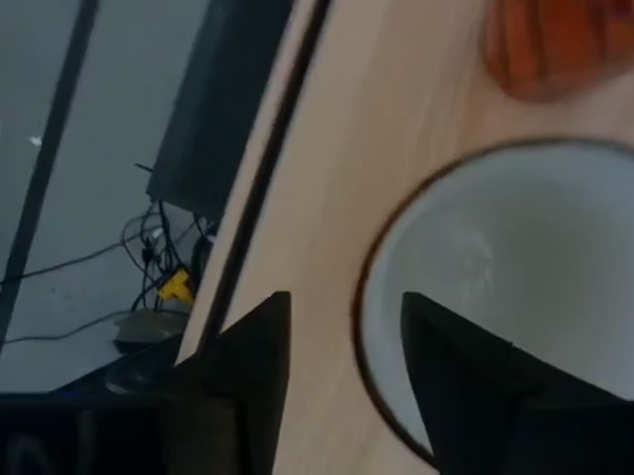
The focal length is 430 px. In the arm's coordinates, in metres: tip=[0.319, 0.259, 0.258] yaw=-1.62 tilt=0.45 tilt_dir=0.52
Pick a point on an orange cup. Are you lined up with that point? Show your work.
Orange cup: pixel (602, 38)
Where the gripper would land: (392, 283)
Gap right in the image: about 0.066 m
Gap up in the image: about 0.077 m
Image right, in the arm's axes = (cos(yaw), sin(yaw)) = (cos(-1.62), sin(-1.62)) = (-0.049, -0.999)
Image up, in the arm's axes = (-sin(yaw), cos(yaw)) = (0.999, -0.049)
Move = gap right * image right + gap up * image up = 0.066 * (-0.049, -0.999) + 0.077 * (0.999, -0.049) = (0.074, -0.070) m
Goal = tip + move = (0.319, 0.259) + (0.074, -0.070) = (0.393, 0.189) m
Length of the move = sqrt(0.074^2 + (-0.070)^2) = 0.102 m
Lined up (within 0.02 m)? 0.102 >= 0.02, so no
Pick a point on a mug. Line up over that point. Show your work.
Mug: pixel (551, 290)
Where the gripper would land: (392, 283)
Gap right in the image: about 0.075 m
Gap up in the image: about -0.002 m
Image right, in the arm's axes = (cos(yaw), sin(yaw)) = (cos(-1.62), sin(-1.62)) = (-0.049, -0.999)
Image up, in the arm's axes = (-sin(yaw), cos(yaw)) = (0.999, -0.049)
Move = gap right * image right + gap up * image up = 0.075 * (-0.049, -0.999) + (-0.002) * (0.999, -0.049) = (-0.006, -0.075) m
Goal = tip + move = (0.319, 0.259) + (-0.006, -0.075) = (0.313, 0.184) m
Length of the move = sqrt((-0.006)^2 + (-0.075)^2) = 0.075 m
Lined up already (within 0.02 m)? 0.075 >= 0.02, so no
